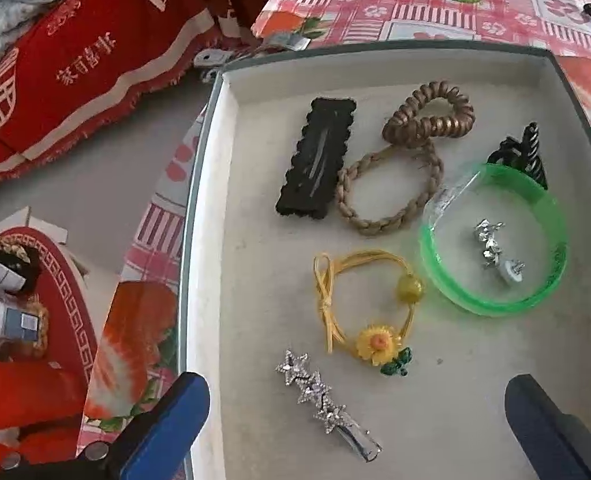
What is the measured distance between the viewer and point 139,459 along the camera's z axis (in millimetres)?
65

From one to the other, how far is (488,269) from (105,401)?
208 millimetres

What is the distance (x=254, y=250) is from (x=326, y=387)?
7.8 centimetres

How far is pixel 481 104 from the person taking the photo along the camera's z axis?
0.603ft

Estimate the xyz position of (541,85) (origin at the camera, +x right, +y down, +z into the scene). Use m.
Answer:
(0.149, -0.104, 0.171)

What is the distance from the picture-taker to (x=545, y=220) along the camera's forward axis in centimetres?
14.8

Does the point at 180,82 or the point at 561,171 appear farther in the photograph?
the point at 180,82

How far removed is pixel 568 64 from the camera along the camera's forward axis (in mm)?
188

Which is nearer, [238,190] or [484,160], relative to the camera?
[484,160]

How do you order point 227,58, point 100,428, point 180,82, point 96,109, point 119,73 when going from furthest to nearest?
1. point 180,82
2. point 96,109
3. point 119,73
4. point 227,58
5. point 100,428

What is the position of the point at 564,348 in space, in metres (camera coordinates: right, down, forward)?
(0.126, 0.050, 0.127)

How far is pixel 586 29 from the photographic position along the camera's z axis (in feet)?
0.650

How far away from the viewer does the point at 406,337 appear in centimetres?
14.9

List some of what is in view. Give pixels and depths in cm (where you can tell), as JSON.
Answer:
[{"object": "red-covered sofa", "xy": [63, 51]}, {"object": "yellow sunflower tie", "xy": [364, 306]}, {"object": "white-lined tray", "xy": [214, 282], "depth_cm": 17.8}, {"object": "star hair clip", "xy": [324, 404], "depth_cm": 14.5}, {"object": "silver earring", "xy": [497, 251], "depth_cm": 15.0}, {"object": "braided tie", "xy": [389, 193]}]

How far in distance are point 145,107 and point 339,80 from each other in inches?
40.72

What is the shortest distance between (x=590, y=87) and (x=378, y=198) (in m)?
0.195

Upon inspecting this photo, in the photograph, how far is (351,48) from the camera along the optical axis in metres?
0.187

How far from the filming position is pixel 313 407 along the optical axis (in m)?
0.149
